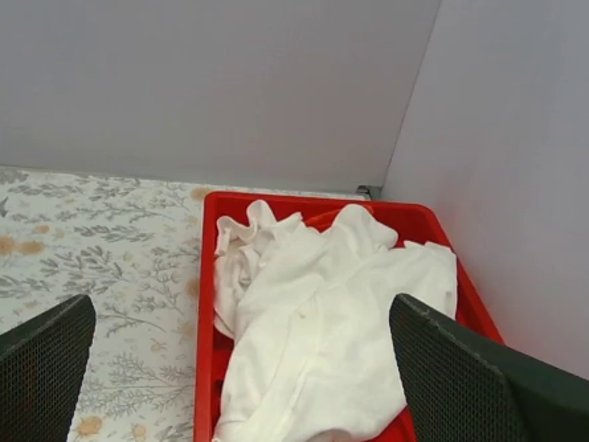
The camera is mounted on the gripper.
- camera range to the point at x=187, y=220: 72 cm
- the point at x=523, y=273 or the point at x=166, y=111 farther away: the point at x=166, y=111
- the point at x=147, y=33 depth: 70 cm
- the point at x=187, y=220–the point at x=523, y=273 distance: 42 cm
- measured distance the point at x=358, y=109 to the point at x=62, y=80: 43 cm
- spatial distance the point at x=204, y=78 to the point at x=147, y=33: 10 cm
